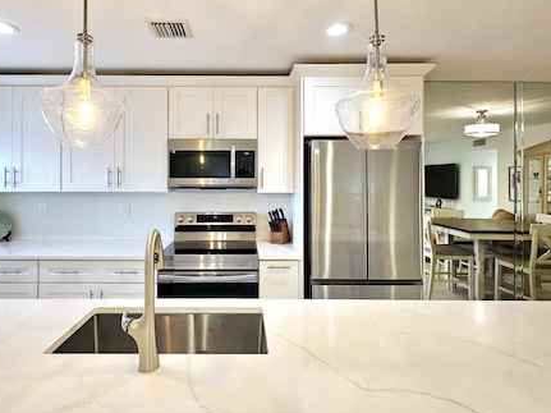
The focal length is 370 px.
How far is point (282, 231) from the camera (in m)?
3.09
